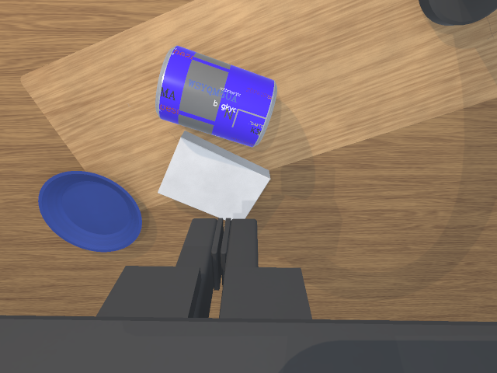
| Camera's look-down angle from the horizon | 60° |
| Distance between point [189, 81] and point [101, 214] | 26 cm |
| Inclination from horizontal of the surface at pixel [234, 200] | 0° |
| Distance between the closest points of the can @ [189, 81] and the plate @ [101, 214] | 12 cm |
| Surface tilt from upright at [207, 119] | 69° |
